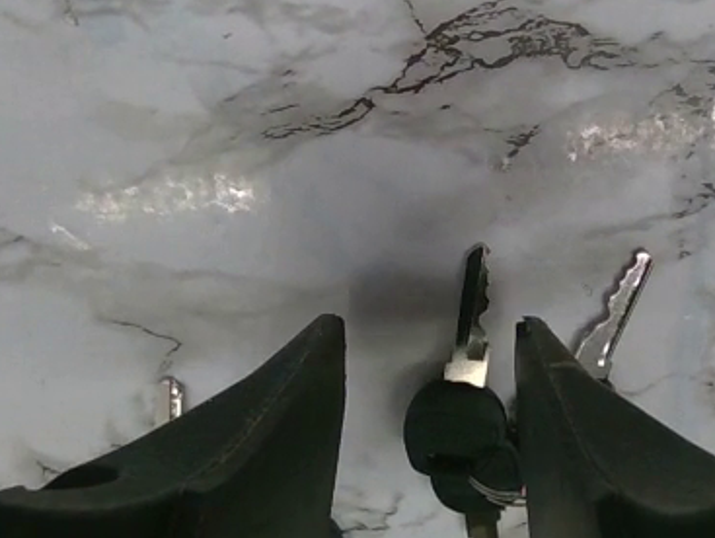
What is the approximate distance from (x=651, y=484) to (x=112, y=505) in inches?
1.81

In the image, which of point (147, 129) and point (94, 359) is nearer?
point (147, 129)

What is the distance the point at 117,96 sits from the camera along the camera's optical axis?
0.144 metres

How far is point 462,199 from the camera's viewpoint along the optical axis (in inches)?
5.92

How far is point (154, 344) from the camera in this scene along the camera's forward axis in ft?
0.555

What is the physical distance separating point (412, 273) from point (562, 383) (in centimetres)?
5.9

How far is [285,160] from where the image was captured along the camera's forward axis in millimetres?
148

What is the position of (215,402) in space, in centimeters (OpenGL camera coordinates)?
(-1.8, -1.7, -10.4)

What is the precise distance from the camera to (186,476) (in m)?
0.078

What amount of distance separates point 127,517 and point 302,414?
0.053 meters

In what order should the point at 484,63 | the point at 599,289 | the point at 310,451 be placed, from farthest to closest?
the point at 599,289, the point at 484,63, the point at 310,451

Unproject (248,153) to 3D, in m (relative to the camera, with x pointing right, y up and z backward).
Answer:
(-0.020, 0.022, -0.148)

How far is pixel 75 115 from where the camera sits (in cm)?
14.6

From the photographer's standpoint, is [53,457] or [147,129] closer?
[147,129]

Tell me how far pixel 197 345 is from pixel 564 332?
79 millimetres

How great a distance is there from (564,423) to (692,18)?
0.085 m

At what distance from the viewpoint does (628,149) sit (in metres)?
0.143

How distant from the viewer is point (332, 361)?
0.430ft

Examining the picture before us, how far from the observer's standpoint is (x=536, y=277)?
0.518ft

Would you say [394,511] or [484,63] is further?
[394,511]

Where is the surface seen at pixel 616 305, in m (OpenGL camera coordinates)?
(0.056, -0.008, -0.160)

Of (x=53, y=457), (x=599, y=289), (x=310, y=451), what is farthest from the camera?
(x=53, y=457)

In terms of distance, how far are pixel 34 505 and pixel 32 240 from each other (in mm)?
124
